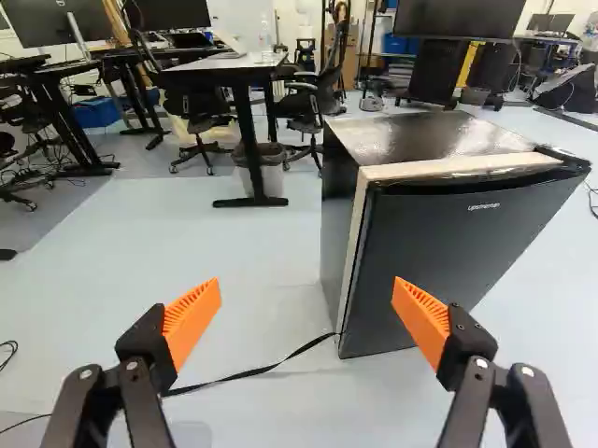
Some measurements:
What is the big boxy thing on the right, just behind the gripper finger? A small black fridge
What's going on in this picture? A gripper with orange-padded fingers faces a small dark fridge on a pale floor, with desks, office chairs and monitors in the background.
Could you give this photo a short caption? A mini fridge stands on the floor of a busy workspace, seen from between two gripper fingers.
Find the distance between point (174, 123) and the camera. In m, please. 2.50 m
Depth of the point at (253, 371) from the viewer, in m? 0.86 m
